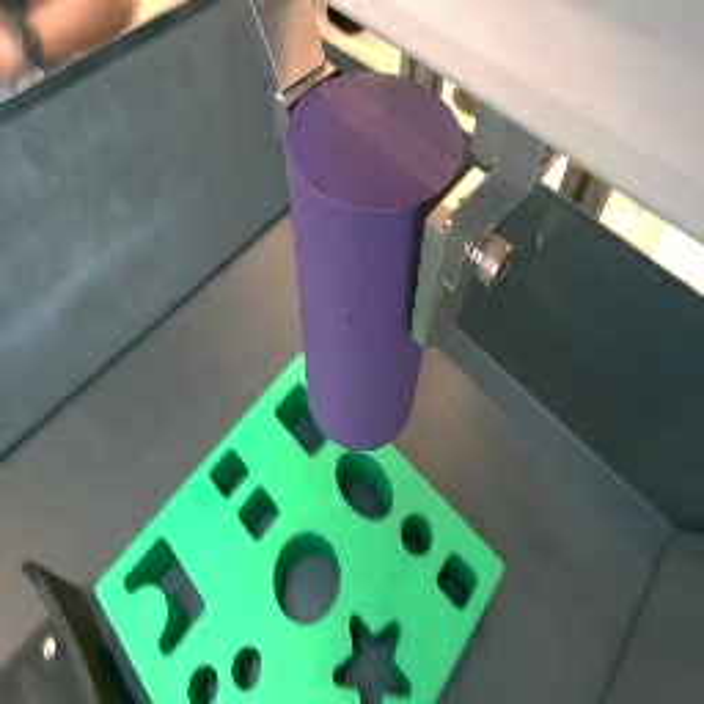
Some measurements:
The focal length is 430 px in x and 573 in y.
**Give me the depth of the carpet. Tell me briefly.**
This photo doesn't show any carpet.

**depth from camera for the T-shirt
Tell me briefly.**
I don't see the T-shirt anywhere in the frame.

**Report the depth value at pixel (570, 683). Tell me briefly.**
Pixel (570, 683) lies at roughly 341 millimeters from the camera.

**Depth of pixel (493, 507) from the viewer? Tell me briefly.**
The distance between the lens and pixel (493, 507) is 404 millimeters.

